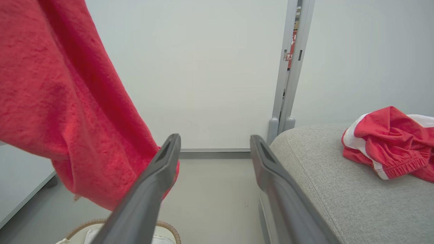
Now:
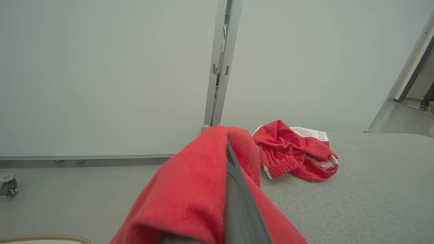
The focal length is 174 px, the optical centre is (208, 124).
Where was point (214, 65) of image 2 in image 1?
[286, 51]
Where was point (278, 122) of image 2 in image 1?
[391, 108]
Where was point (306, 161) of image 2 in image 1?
[432, 158]
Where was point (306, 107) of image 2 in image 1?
[403, 91]
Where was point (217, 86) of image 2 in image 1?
[287, 74]
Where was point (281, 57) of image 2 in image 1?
[370, 31]
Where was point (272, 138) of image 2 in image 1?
[383, 128]
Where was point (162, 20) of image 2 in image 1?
[229, 10]
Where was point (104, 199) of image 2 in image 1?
[179, 189]
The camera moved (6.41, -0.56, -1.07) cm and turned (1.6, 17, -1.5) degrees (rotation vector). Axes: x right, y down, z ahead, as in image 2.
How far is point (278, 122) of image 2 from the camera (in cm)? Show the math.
Match in image 1: (391, 108)
Lens distortion: too large to triangulate
Depth by eye ≈ 37.4 cm
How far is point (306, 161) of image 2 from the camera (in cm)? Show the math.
Match in image 1: (432, 158)
Lens distortion: too large to triangulate
Depth by eye ≈ 35.4 cm
